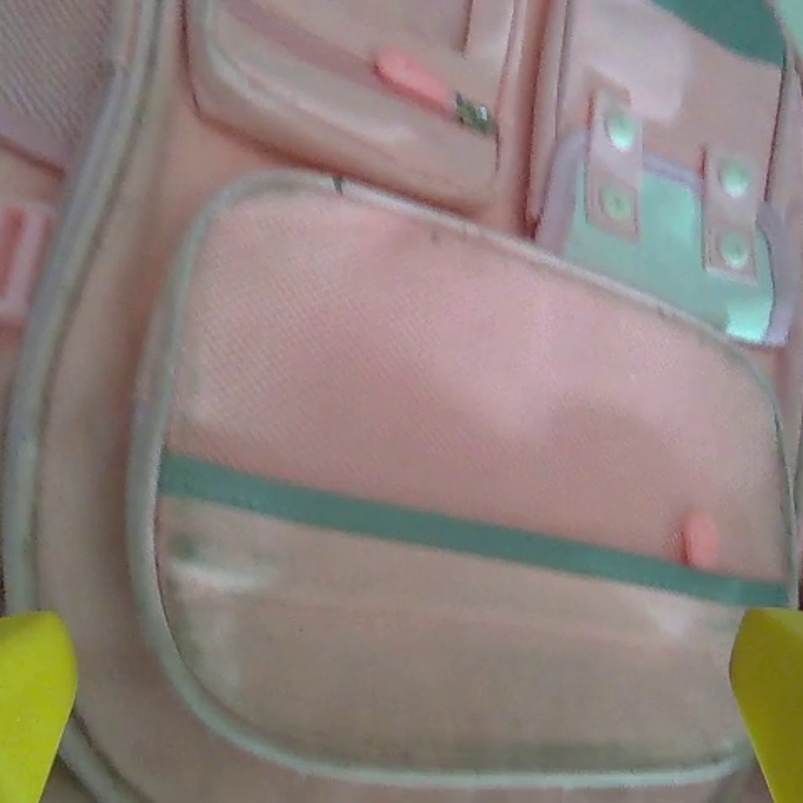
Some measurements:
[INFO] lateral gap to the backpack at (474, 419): right by 2 cm
